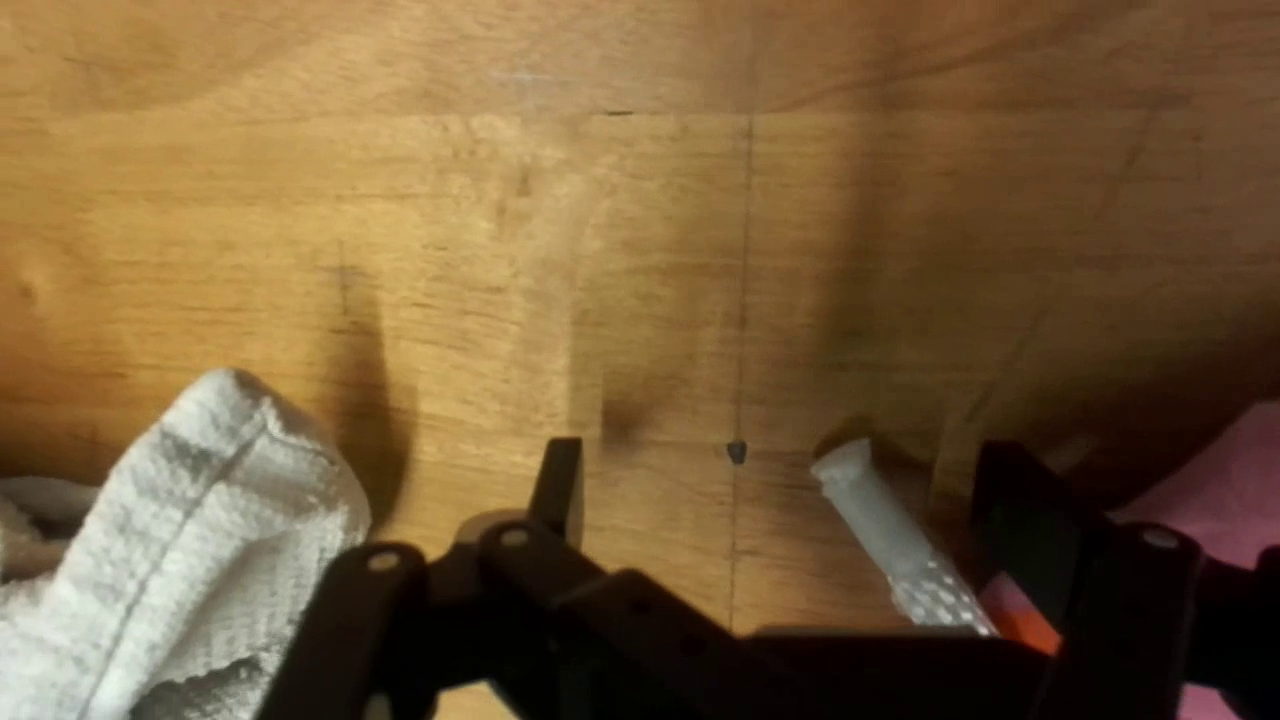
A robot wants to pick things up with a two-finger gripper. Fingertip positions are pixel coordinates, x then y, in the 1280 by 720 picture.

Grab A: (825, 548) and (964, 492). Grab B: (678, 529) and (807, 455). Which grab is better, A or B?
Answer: A

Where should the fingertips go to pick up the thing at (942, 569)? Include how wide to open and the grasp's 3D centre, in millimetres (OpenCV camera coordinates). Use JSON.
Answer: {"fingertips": [[821, 552], [959, 474]], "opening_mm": 38, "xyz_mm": [58, 36, 174]}

